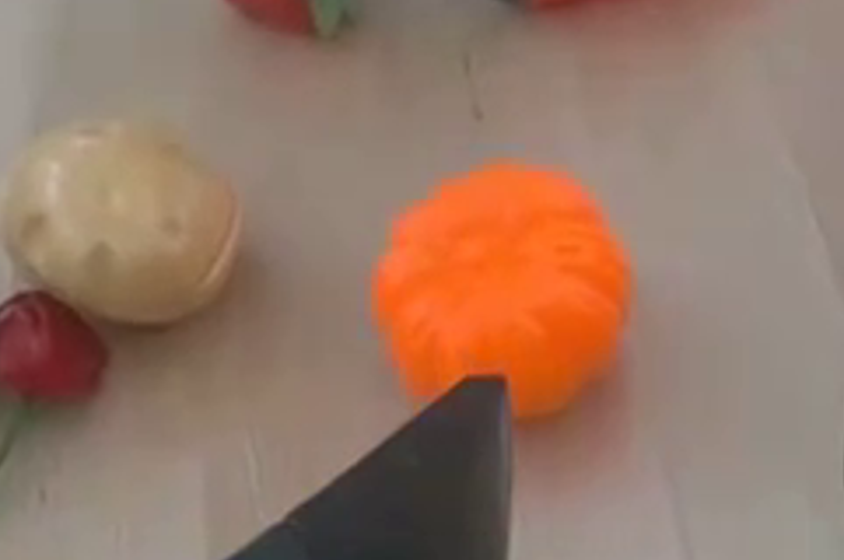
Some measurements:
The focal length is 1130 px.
Considering the gripper fingers open to 10 centimeters, is the tan potato narrow enough to fit between them? Return a boolean. True
left or right: which way should the tan potato move to be centred horizontally in the shot? Right
